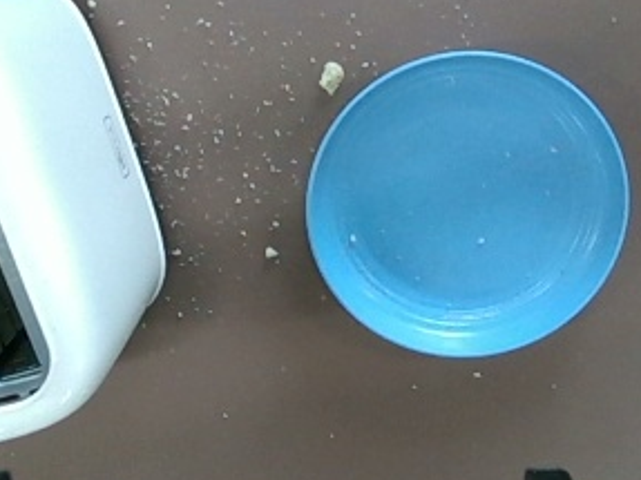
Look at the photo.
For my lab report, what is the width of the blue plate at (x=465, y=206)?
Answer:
19.7 centimetres
